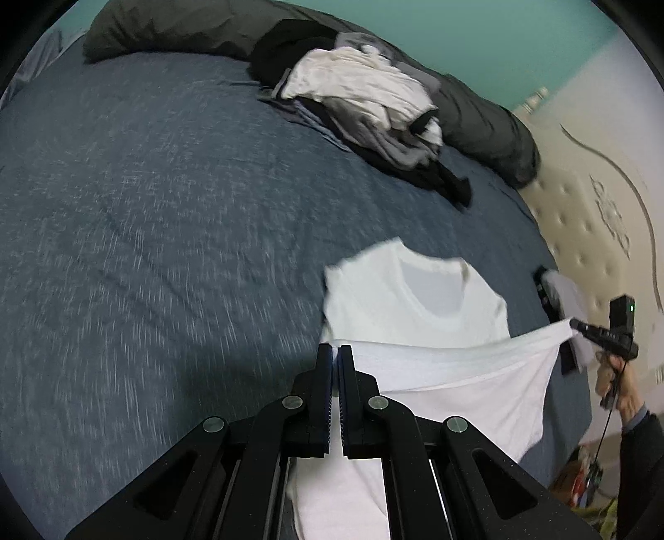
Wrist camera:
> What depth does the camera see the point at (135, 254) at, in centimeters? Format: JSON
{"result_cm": 18.6}
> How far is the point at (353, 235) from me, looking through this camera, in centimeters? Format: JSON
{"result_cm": 32.8}
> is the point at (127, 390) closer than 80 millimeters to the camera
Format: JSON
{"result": false}
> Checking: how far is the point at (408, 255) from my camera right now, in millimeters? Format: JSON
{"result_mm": 352}
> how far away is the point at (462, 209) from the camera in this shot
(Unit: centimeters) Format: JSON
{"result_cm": 56.0}
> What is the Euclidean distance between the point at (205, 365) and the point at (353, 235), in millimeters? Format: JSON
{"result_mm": 234}
